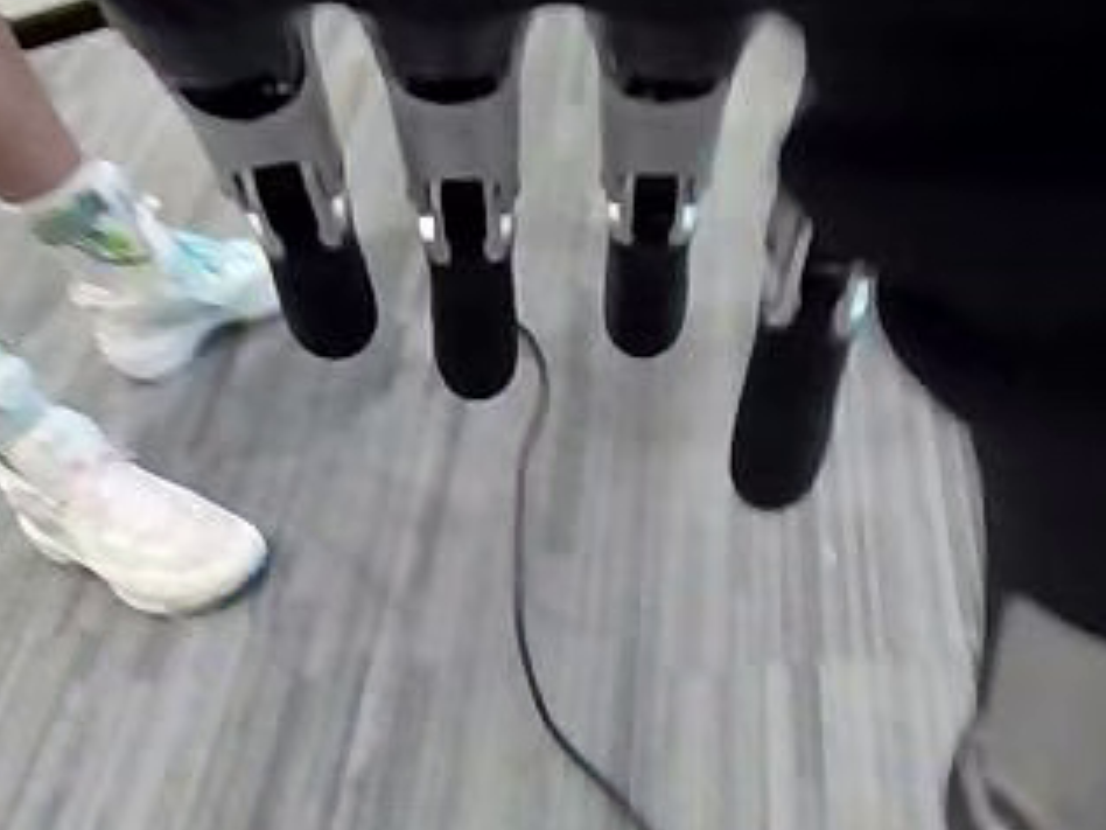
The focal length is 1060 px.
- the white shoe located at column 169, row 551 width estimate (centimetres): 9.1
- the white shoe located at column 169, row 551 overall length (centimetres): 21.9
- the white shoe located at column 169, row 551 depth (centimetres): 85.9
